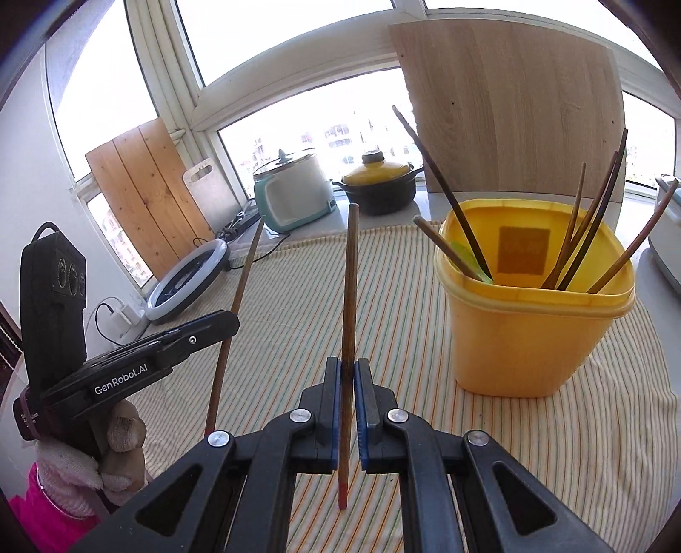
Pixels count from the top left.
* **3D dist the spot at pixel (233, 357) to the yellow tub at (532, 336):** 340 mm.
* **distance from camera to the yellow tub at (532, 336):** 123 mm.
* **measured depth of the spot at pixel (269, 144):** 679 mm.
* **the spot at pixel (269, 144) distance from the spot at pixel (318, 361):** 687 mm.
